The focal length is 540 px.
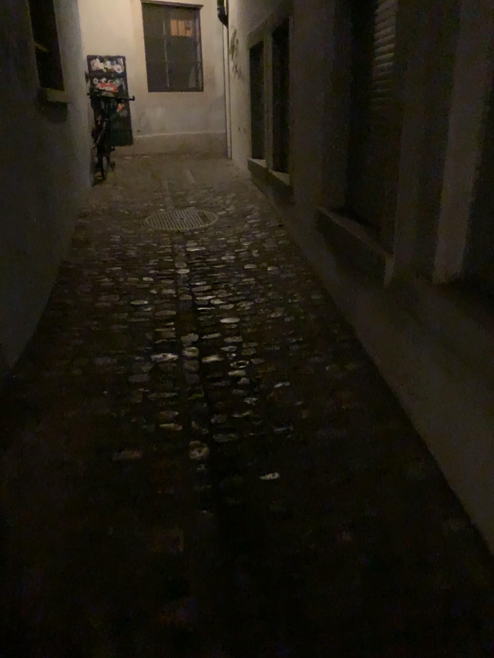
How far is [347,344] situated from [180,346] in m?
0.82

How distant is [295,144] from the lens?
12.4ft

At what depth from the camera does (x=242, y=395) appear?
7.55 feet

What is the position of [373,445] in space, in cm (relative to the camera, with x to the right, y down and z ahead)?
(46, 44, 194)

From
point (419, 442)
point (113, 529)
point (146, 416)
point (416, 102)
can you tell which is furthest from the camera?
point (146, 416)

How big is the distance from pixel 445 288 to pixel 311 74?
2.12 m

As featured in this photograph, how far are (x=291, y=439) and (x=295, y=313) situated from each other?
3.57 feet

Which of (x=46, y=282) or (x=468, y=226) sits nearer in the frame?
(x=468, y=226)

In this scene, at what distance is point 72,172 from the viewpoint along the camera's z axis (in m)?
4.92

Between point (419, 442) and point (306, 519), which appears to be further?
point (419, 442)

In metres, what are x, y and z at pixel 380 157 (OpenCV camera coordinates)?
(0.56, -0.69, 2.27)

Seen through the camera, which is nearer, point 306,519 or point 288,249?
point 306,519

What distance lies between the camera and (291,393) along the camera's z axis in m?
2.29

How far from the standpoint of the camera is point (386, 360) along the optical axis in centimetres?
228

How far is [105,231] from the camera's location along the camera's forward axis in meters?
4.57

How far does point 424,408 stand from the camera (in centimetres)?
187

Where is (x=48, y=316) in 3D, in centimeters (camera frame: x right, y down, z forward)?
(-110, -3, 303)

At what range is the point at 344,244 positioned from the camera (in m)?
2.79

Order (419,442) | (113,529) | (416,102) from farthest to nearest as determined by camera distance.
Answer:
(419,442) > (416,102) > (113,529)

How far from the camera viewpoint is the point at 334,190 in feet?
10.2

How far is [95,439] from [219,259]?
208 centimetres

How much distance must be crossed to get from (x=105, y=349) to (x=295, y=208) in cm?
190

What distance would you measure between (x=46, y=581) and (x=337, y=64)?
270 cm
